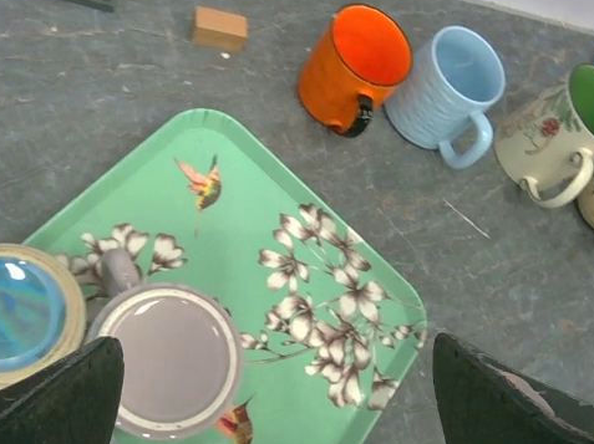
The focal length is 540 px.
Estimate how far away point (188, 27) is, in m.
0.53
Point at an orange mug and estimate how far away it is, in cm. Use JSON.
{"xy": [356, 69], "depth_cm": 51.2}
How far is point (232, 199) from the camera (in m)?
0.49
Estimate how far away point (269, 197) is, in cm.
50.3
